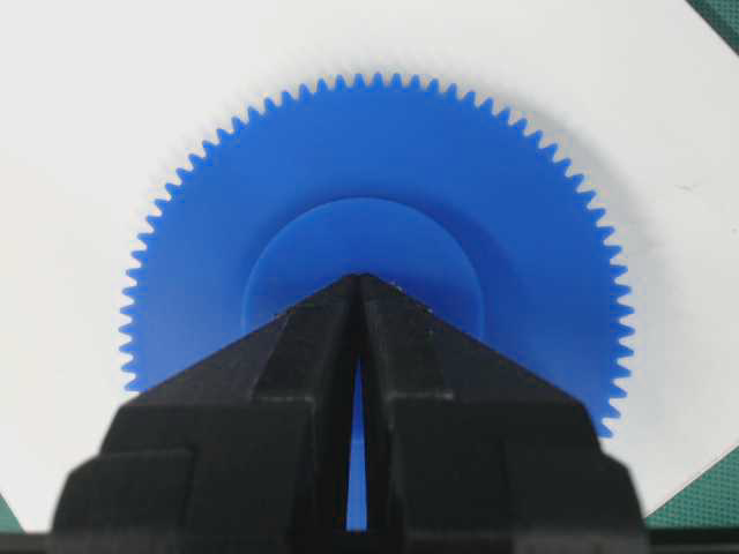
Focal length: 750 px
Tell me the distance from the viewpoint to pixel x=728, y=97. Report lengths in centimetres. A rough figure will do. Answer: about 19 cm
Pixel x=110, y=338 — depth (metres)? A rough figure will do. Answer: about 0.20 m
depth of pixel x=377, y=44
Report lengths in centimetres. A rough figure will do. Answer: about 20 cm
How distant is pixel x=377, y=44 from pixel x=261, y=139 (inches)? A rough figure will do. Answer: about 2 in
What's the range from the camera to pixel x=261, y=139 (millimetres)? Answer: about 179 mm
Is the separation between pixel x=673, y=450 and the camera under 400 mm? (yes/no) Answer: yes
